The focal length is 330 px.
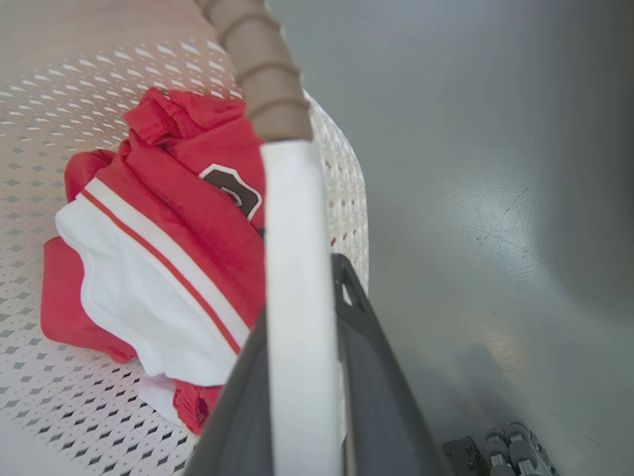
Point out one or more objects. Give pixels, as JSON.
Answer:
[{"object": "grey floor", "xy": [496, 219]}]

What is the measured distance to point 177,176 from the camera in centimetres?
15.5

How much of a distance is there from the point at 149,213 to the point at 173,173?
0.023 m

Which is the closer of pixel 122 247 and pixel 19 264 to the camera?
pixel 122 247

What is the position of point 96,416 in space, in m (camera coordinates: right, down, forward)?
(-0.140, 0.114, 0.198)

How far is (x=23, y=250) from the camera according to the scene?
8.25 inches

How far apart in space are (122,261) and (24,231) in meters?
0.123

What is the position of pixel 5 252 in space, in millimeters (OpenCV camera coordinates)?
(-208, 10, 203)

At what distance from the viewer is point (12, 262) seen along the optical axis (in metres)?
0.205

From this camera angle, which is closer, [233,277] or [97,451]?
[233,277]

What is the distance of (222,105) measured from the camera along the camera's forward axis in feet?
0.583

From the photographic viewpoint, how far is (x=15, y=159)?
19.8 cm

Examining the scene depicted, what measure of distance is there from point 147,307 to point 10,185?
15.1 centimetres

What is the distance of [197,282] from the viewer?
0.138 metres

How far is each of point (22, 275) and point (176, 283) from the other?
0.155 metres

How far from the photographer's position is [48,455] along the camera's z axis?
7.02 inches

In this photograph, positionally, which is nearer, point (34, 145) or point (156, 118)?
point (156, 118)

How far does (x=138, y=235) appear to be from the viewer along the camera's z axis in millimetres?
145
